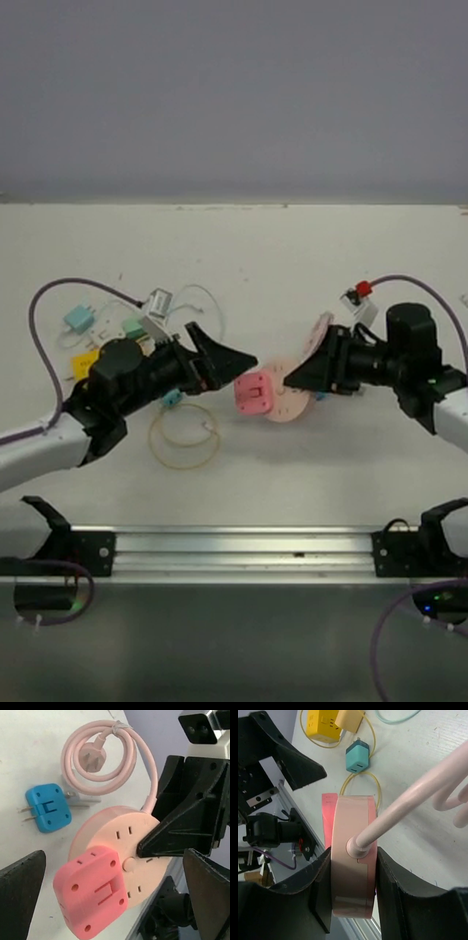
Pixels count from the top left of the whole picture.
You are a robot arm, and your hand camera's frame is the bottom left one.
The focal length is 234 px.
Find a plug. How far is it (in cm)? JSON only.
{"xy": [91, 891], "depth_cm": 17.6}
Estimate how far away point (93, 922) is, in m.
0.182
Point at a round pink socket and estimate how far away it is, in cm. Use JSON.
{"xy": [112, 833], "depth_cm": 19.8}
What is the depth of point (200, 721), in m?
0.241
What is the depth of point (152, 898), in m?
0.506
